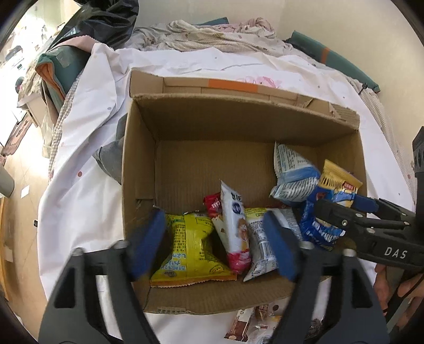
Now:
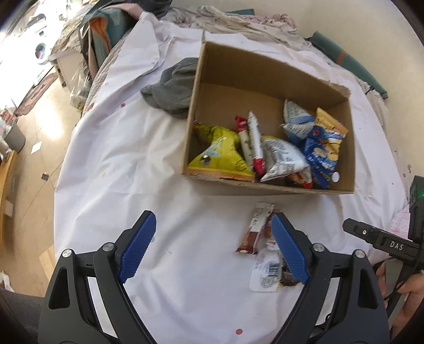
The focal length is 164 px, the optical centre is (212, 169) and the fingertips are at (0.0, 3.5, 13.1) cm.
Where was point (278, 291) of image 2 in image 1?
out of view
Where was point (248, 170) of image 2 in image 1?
[227, 271]
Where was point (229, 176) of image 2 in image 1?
[204, 279]
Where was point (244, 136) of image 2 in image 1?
[219, 223]
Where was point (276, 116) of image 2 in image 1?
[264, 169]
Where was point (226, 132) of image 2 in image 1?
[191, 232]
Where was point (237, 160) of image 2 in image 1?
[210, 268]
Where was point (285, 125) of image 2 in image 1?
[277, 190]
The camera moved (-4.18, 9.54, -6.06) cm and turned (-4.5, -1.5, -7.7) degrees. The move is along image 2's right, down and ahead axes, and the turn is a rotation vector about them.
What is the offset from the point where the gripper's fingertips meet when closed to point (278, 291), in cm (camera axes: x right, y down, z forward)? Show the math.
Same point in image 1: out of view, so can't triangulate
Depth ≈ 18.0 cm
Right of the camera ≈ 9.8 cm
Down from the camera ≈ 18.3 cm
From the fingertips = (right, down, depth) - fingertips = (9.8, 18.3, 18.0) - (0.0, 3.5, 13.1) = (9.8, 14.8, 4.9) cm
Between the fingers? no
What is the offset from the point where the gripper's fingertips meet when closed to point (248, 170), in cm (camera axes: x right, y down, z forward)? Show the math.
Same point in image 1: (227, 271)
Lens distortion: too large to triangulate
Depth ≈ 21.6 cm
Right of the camera = (x - centre x) · depth / focal length = (248 - 212) · 21.6 / 164 = 4.7 cm
Down from the camera = (y - centre y) · depth / focal length = (170 - 169) · 21.6 / 164 = 0.1 cm
From the fingertips = (right, down, depth) - fingertips = (4.7, 0.1, 21.6) - (0.0, 3.5, 13.1) = (4.7, -3.4, 8.5) cm
Between the fingers? no
